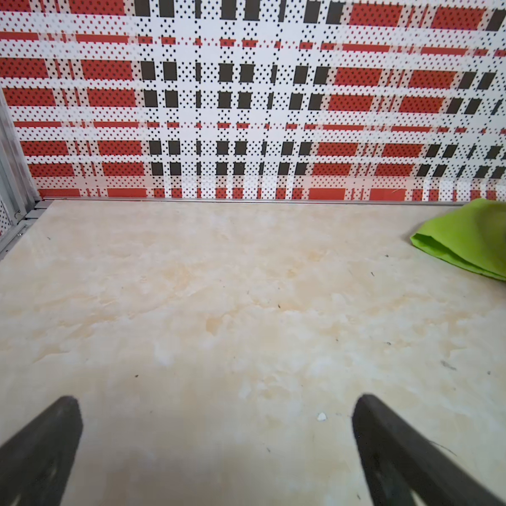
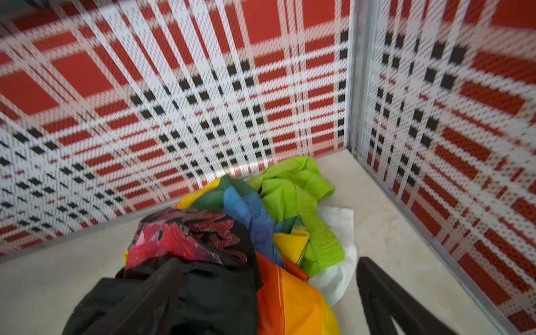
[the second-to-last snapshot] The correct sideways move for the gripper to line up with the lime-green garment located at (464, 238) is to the right.
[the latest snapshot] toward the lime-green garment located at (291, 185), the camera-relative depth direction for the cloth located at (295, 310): farther
